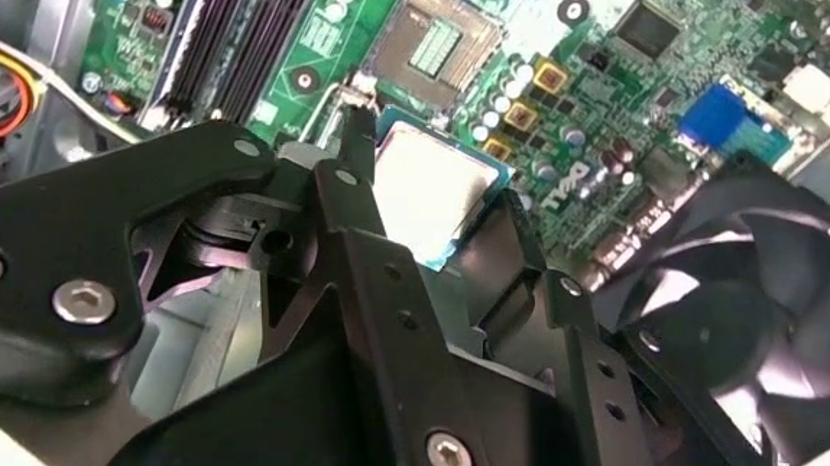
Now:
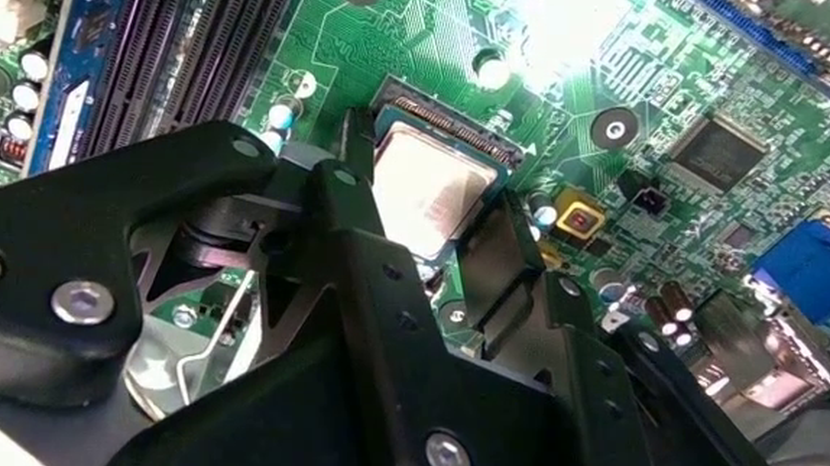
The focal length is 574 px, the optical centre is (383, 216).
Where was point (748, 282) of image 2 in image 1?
[676, 137]
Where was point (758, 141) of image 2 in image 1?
[675, 20]
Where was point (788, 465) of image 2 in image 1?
[690, 235]
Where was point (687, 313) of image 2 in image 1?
[630, 155]
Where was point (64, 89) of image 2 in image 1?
out of view
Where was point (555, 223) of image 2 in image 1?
[532, 81]
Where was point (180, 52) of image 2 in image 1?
out of view
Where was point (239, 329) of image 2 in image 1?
hidden
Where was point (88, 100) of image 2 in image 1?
out of view
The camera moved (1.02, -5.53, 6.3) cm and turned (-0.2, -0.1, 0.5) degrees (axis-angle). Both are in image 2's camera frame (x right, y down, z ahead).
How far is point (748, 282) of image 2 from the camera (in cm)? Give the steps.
In image 1: (676, 137)
Lens distortion: small
Corrected for the turn = (676, 137) rotated by (0.2, 0.1, -0.5) degrees = (677, 132)
Parallax in y = 132 - 282 = -150 px
Pixels from centre = 132 - 216 = -84 px
Depth = (focal length · move down - pixels from centre · move ahead) / parallax = (574 · (-5.53) - (-84) · 6.3) / (-150) = (-3174.22 - (-529.2)) / (-150) = -2645.02 / (-150) = 17.6 cm
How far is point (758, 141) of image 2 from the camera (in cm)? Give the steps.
In image 1: (675, 20)
Lens distortion: small
Corrected for the turn = (675, 20) rotated by (0.2, 0.1, -0.5) degrees = (675, 15)
Parallax in y = 15 - 141 = -126 px
Pixels from centre = 15 - 216 = -201 px
Depth = (focal length · move down - pixels from centre · move ahead) / parallax = (574 · (-5.53) - (-201) · 6.3) / (-126) = (-3174.22 - (-1266.3)) / (-126) = -1907.92 / (-126) = 15.1 cm
